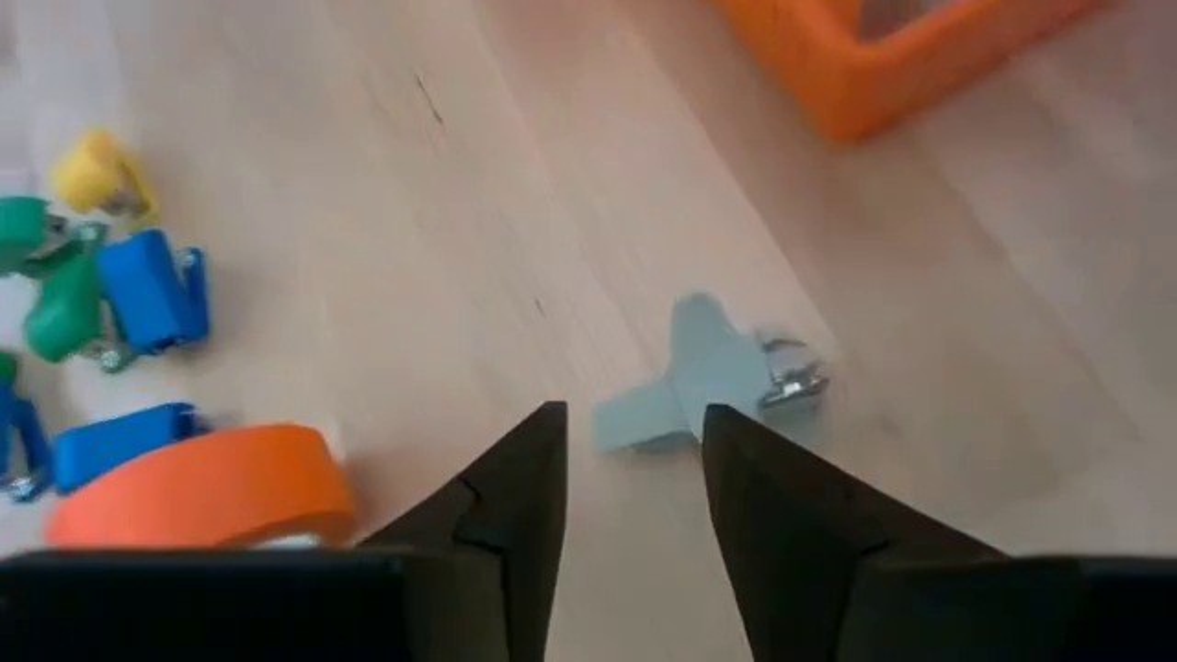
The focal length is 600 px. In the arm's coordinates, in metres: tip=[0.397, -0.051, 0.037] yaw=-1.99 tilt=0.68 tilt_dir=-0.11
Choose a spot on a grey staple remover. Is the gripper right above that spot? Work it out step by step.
Grey staple remover: pixel (708, 376)
Going straight down, the gripper lands at: (672, 455)
Gap right in the image: about 0.011 m
Gap up in the image: about 0.018 m
Image right, in the arm's axes = (cos(yaw), sin(yaw)) = (cos(-1.99), sin(-1.99)) = (-0.407, -0.913)
Image up, in the arm's axes = (-sin(yaw), cos(yaw)) = (0.913, -0.407)
Move = gap right * image right + gap up * image up = 0.011 * (-0.407, -0.913) + 0.018 * (0.913, -0.407) = (0.012, -0.017) m
New position = tip + move = (0.397, -0.051) + (0.012, -0.017) = (0.409, -0.068) m
Length of the move = sqrt(0.012^2 + (-0.017)^2) = 0.021 m
Lined up (within 0.02 m)? 0.021 >= 0.02, so no
